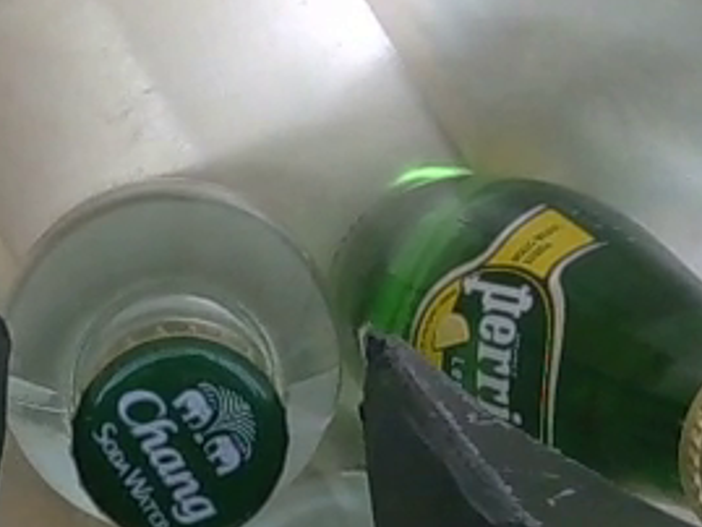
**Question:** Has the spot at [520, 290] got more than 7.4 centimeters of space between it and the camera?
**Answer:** Yes

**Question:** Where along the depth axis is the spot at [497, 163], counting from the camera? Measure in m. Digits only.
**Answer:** 0.285

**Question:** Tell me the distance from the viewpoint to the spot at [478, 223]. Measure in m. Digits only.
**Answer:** 0.208

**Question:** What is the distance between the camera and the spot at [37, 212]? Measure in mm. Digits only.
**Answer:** 277

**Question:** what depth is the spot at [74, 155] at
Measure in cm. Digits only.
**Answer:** 27.9

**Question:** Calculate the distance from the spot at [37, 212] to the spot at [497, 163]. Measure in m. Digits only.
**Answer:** 0.127

